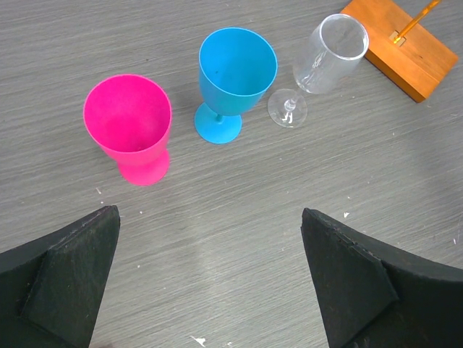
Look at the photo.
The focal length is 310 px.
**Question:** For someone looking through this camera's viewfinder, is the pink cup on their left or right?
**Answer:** left

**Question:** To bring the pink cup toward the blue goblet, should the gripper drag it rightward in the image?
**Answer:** yes

